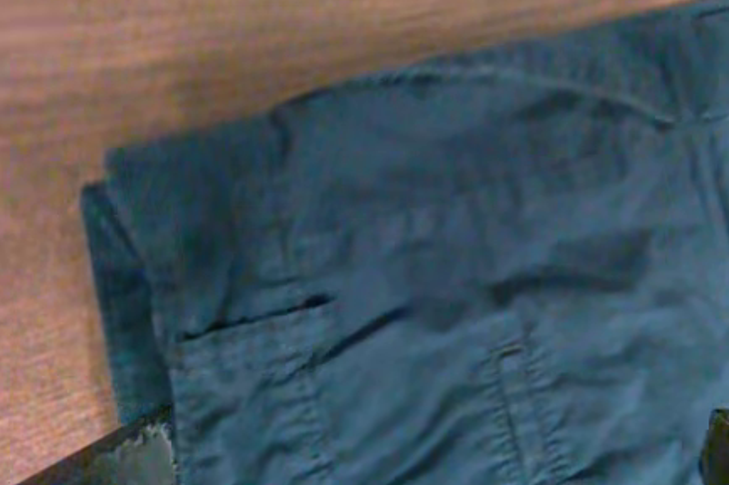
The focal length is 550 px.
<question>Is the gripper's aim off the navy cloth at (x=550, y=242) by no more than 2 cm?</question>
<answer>no</answer>
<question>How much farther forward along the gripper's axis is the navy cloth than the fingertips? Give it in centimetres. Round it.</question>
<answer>12 cm</answer>
